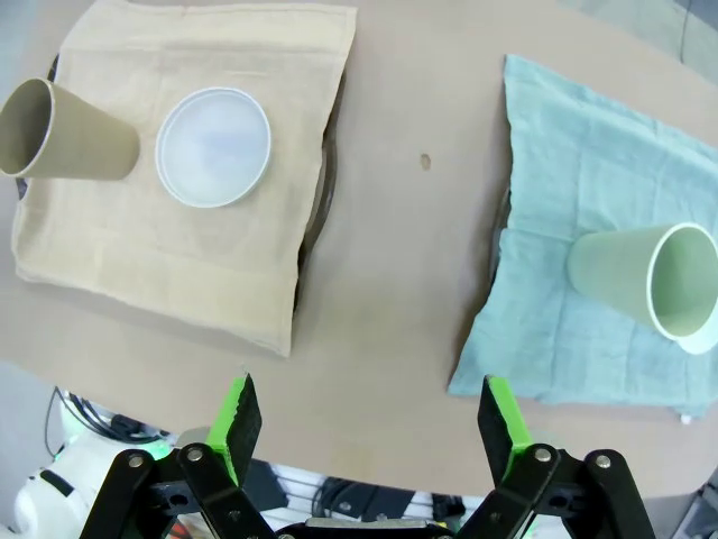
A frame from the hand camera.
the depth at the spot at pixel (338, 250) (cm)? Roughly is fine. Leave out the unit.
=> 40
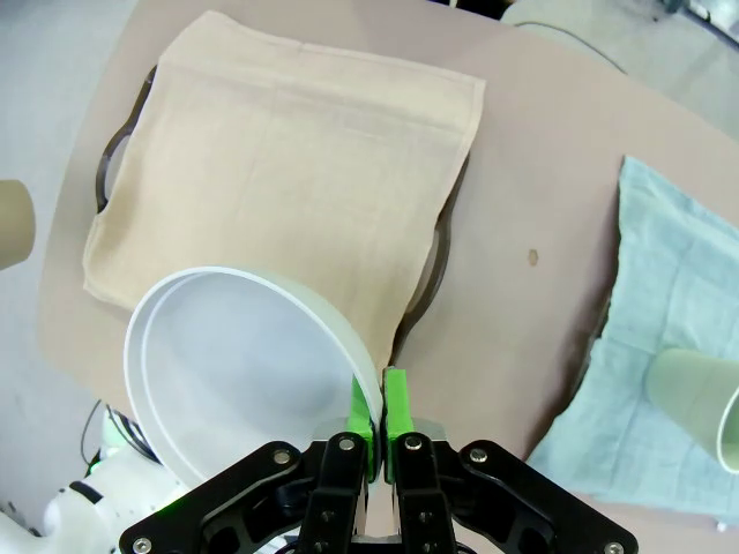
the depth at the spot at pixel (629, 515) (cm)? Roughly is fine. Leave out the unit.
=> 39
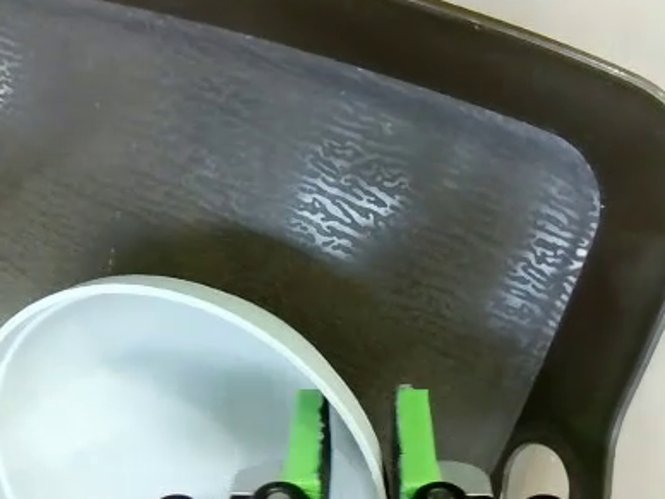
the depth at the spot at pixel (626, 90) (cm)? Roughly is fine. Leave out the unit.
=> 13
